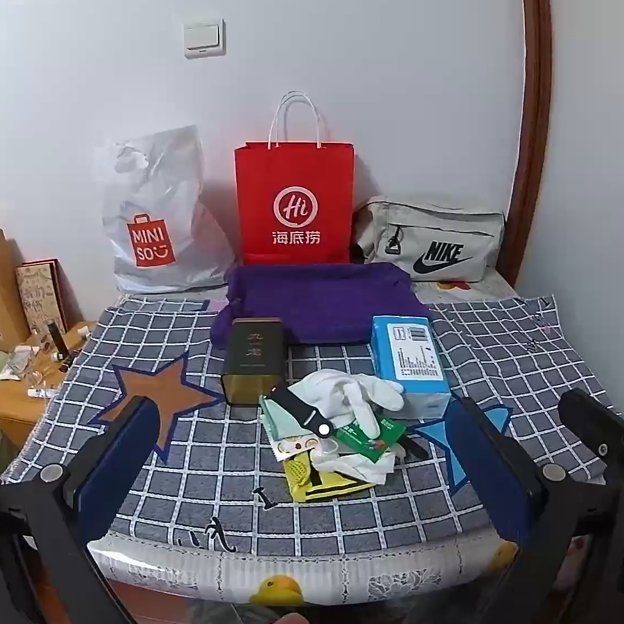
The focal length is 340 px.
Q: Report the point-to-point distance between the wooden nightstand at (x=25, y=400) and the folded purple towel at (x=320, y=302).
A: approx. 72.9 cm
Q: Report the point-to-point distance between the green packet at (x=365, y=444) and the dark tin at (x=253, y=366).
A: approx. 16.5 cm
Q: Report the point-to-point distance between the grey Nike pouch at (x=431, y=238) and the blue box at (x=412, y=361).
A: approx. 35.0 cm
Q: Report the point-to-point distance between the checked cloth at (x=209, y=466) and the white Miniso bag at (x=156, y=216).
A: approx. 41.9 cm
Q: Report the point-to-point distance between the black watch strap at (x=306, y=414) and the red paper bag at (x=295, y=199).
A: approx. 42.1 cm
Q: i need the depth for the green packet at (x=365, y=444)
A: approx. 34.1 cm
